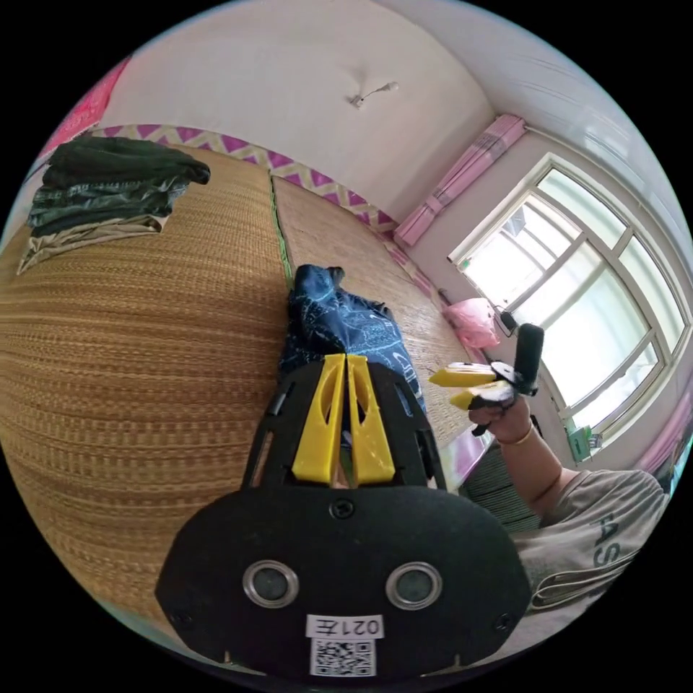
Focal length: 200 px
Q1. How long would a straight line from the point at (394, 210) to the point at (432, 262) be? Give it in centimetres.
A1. 92.3cm

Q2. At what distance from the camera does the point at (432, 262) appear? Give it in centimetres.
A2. 220.4cm

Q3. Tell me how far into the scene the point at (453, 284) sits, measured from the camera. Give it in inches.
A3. 80.2in

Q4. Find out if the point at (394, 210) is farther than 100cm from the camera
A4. yes

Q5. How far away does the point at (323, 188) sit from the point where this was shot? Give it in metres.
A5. 1.810m

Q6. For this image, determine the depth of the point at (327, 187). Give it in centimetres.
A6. 181.9cm

